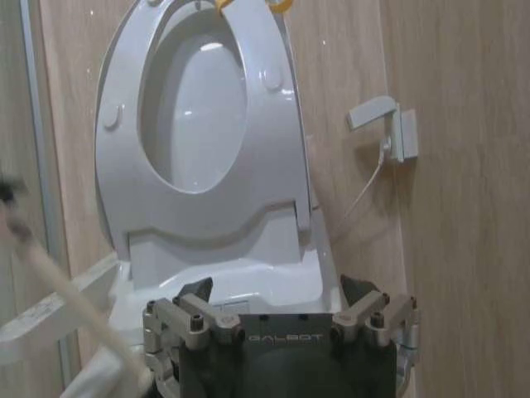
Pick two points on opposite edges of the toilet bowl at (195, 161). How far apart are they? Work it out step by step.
Actual span ≈ 36.8 cm
Endpoints: (96, 177), (303, 145)
Span in pixels = √((303 − 96)² + (177 − 145)²) = 209 px
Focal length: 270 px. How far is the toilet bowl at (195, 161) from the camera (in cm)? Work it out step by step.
Depth = focal length × actual span / span in pixels = 270 × 36.8 / 209 = 47.5 cm
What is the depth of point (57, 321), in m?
0.399
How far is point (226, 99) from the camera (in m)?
0.548
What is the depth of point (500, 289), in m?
0.426
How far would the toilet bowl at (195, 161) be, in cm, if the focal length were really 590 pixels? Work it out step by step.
Depth = focal length × actual span / span in pixels = 590 × 36.8 / 209 = 103.9 cm
